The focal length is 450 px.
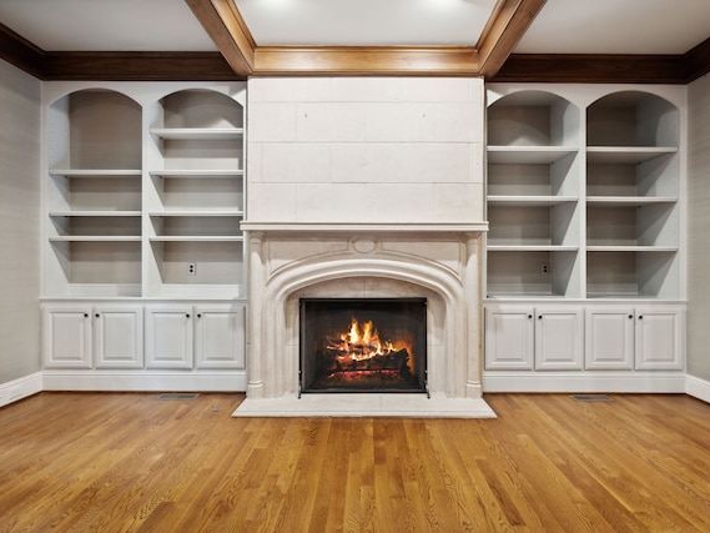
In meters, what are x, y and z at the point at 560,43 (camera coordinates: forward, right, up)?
(3.48, 1.61, 1.75)

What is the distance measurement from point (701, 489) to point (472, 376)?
1.59m

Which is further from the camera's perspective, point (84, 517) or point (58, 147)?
point (58, 147)

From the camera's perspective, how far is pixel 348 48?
3.54 metres

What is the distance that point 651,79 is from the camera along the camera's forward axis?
370 centimetres

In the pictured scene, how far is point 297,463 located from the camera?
2.51 m

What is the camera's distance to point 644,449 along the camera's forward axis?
8.67 feet

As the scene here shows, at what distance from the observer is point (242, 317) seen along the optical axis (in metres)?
3.80

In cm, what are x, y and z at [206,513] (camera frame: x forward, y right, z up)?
(202, -66, -110)

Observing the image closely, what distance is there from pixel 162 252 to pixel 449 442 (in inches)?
116

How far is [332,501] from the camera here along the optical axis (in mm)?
2115

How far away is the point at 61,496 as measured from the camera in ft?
7.14

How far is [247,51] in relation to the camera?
338cm

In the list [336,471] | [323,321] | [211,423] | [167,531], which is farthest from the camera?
[323,321]

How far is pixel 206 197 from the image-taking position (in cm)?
414

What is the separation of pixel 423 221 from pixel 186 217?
85.2 inches

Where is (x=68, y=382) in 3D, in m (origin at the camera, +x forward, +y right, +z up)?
(3.89, -2.44, -0.99)

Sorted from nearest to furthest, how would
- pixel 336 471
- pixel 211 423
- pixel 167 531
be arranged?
1. pixel 167 531
2. pixel 336 471
3. pixel 211 423

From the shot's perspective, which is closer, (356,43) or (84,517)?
(84,517)

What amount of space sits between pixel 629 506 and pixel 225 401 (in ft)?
9.18

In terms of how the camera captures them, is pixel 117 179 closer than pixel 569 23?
No

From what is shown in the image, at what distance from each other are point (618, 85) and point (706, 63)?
0.61 metres

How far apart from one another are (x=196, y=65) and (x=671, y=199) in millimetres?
4133
